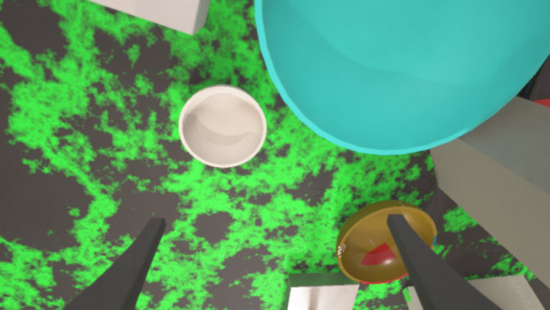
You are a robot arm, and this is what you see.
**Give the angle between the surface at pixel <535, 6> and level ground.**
65 deg.

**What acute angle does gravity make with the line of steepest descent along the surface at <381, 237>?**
90 deg.

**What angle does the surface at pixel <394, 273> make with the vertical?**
9 deg.

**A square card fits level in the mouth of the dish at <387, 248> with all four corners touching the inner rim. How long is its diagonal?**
7 centimeters.

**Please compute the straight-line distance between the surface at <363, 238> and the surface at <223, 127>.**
15 centimeters.

